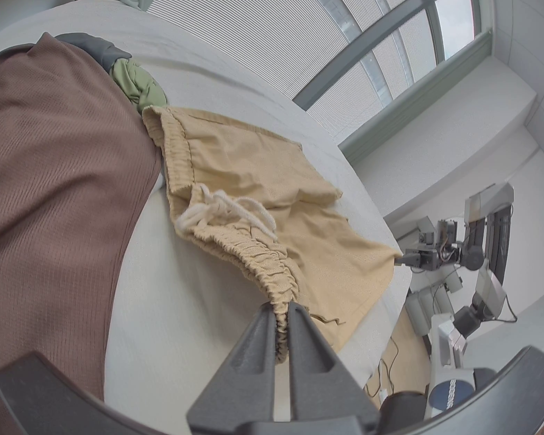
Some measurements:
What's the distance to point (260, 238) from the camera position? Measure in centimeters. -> 13.5 cm.
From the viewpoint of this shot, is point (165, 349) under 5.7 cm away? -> No.
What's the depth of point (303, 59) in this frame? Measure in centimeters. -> 107.9 cm.
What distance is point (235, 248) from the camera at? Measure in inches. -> 4.5 in.
